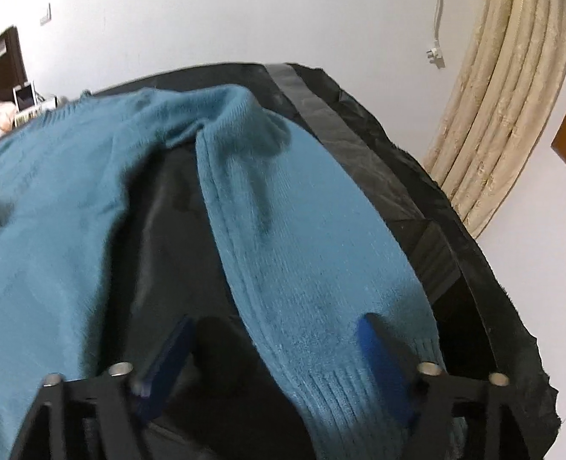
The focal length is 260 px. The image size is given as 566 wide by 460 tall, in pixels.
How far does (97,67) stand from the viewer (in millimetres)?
701

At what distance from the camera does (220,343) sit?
0.117 metres

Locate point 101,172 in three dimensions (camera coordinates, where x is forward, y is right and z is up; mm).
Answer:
(186, -157, 53)

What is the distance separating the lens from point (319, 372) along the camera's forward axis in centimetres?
10.2

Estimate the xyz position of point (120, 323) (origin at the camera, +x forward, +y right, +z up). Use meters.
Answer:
(0.117, -0.089, -0.050)

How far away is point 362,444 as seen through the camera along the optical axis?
0.082m

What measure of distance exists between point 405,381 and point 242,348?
0.258 feet

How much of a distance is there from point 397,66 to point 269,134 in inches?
32.36

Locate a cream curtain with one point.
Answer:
(506,95)

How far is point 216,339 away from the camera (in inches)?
4.65

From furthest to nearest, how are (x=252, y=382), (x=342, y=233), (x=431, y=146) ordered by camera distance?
(x=431, y=146), (x=342, y=233), (x=252, y=382)

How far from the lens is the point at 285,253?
0.138 meters

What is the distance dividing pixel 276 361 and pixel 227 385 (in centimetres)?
2.6

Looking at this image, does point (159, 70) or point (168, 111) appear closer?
point (168, 111)

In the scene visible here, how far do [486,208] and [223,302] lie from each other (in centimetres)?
92.1

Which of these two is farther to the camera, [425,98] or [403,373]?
[425,98]

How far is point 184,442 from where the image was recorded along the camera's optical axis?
0.081m

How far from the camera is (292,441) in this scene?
0.286 ft
